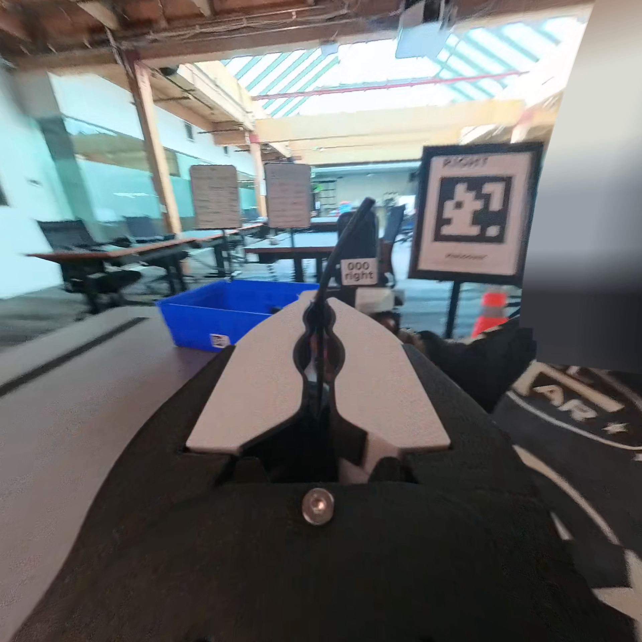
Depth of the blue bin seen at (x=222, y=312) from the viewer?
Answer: 48.9 cm
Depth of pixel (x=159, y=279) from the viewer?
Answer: 399.4 cm
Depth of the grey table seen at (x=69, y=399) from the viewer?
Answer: 42.8 cm
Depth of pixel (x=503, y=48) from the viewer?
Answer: 422.9 cm
